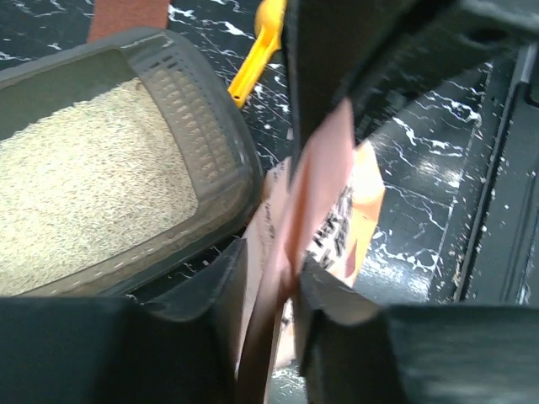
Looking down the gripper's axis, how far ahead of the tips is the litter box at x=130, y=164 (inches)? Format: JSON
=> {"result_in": 7.9}
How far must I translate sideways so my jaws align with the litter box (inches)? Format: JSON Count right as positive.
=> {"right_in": -6.4}
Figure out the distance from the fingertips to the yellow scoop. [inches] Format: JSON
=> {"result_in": 15.1}
